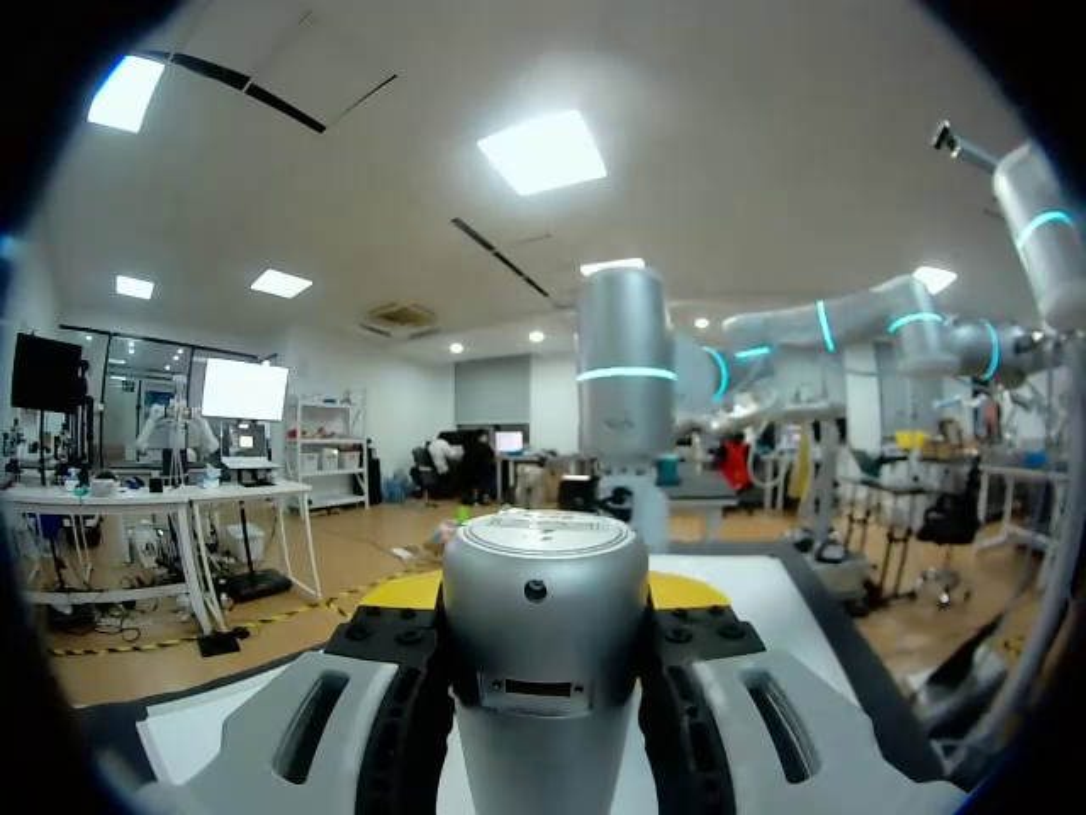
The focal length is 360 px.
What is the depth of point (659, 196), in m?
2.062
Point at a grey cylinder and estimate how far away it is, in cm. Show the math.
Position in the image: (623, 331)
Opposite edges: (579, 367), (671, 364)
Apparent size = sqrt((671 - 579)^2 + (367 - 364)^2) = 92 px
True size ≈ 8.9 cm
Depth = focal length * true size / apparent size = 360 * 8.9 / 92 = 34.8 cm
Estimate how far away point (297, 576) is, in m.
1.955
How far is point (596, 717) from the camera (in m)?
0.065
